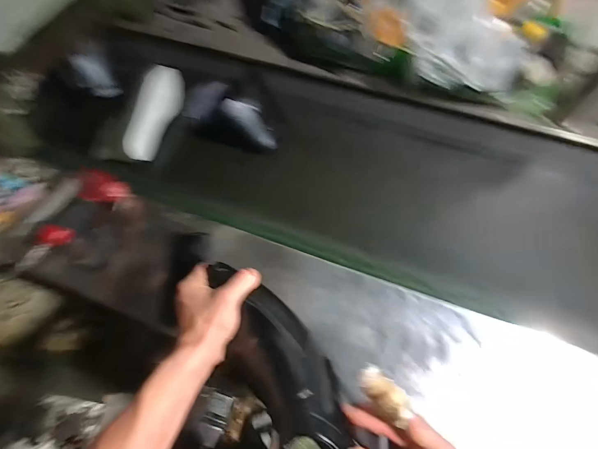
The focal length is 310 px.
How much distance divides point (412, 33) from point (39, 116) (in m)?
1.037

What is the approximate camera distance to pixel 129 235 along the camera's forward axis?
583 millimetres

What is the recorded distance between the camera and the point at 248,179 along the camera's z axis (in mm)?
733

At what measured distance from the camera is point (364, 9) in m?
0.679

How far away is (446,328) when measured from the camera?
0.546 meters

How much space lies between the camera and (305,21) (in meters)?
0.713

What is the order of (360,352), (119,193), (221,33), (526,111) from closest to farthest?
(360,352), (119,193), (526,111), (221,33)

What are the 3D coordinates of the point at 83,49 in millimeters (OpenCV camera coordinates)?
(-515, -417, 749)

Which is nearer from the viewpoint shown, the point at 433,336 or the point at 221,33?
the point at 433,336

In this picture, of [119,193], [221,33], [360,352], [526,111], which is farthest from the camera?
[221,33]

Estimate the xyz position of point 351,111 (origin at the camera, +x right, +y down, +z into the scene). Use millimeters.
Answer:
(124, -265, 738)

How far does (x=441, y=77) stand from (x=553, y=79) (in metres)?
0.237

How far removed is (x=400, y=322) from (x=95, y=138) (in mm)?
813

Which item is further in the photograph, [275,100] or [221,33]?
[221,33]

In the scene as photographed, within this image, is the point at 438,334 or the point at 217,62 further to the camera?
the point at 217,62

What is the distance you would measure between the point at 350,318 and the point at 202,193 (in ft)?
1.333

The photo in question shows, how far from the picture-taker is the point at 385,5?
66.0cm

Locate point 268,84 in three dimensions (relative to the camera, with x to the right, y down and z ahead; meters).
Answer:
(-0.070, -0.321, 0.721)

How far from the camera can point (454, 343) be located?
54.0 centimetres

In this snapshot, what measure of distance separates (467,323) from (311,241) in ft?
1.145

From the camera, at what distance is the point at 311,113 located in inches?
29.34

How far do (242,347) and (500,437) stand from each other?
1.509ft

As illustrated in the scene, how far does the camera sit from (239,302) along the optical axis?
1.185 ft
